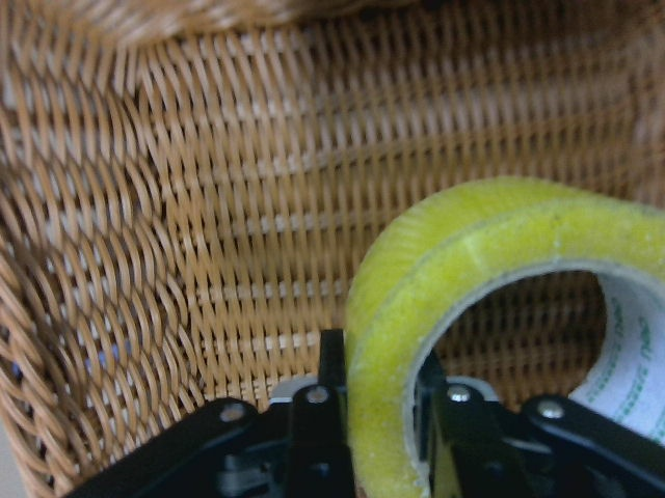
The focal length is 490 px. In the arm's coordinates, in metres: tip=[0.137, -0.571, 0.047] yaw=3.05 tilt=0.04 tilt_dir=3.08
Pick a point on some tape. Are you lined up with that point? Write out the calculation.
Tape: pixel (457, 280)
Where the gripper would land: (376, 364)
Gap right in the picture ≈ 0.015 m
Gap up in the picture ≈ 0.040 m
Picture right, in the arm's axes = (cos(yaw), sin(yaw)) = (cos(3.05), sin(3.05)) = (-0.996, 0.091)
Picture up, in the arm's axes = (-sin(yaw), cos(yaw)) = (-0.091, -0.996)
Move = gap right × picture right + gap up × picture up = 0.015 × (-0.996, 0.091) + 0.040 × (-0.091, -0.996) = (-0.019, -0.038) m
New position = tip + move = (0.137, -0.571) + (-0.019, -0.038) = (0.118, -0.609) m
Length of the move = √((-0.019)² + (-0.038)²) = 0.042 m
Lined up (within 0.02 m)? 0.042 ≥ 0.02, so no
